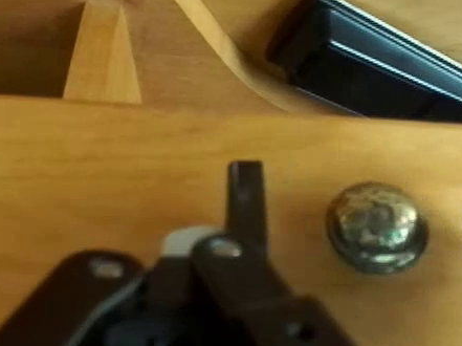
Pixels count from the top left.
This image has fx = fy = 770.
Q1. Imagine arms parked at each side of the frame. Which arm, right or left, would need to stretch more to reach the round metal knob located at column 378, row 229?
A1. Left

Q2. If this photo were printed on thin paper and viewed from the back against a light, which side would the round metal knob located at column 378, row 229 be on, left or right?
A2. Left

